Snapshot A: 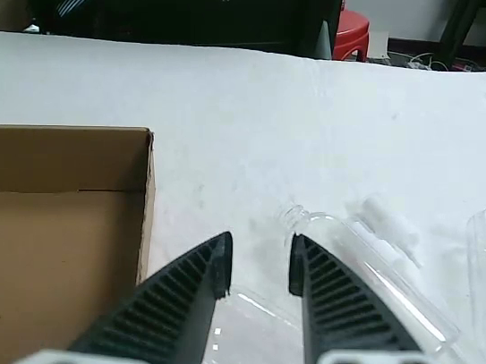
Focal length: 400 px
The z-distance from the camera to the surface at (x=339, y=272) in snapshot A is 11.7 centimeters.
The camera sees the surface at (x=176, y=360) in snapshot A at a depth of 8.4 centimeters.
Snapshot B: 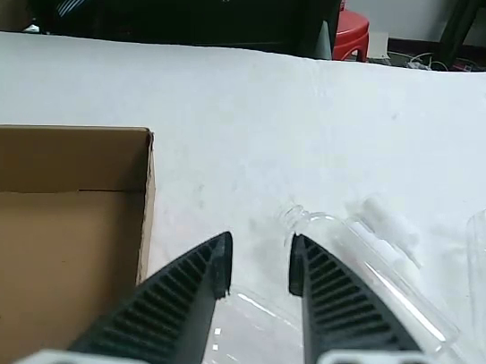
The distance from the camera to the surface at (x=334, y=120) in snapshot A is 35.5 centimeters.
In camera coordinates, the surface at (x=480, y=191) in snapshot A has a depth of 30.3 centimeters.
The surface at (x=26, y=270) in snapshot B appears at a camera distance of 23.4 centimeters.
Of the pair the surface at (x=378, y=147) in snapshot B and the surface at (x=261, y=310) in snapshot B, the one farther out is the surface at (x=378, y=147) in snapshot B.
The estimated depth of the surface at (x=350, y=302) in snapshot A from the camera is 10.3 centimeters.
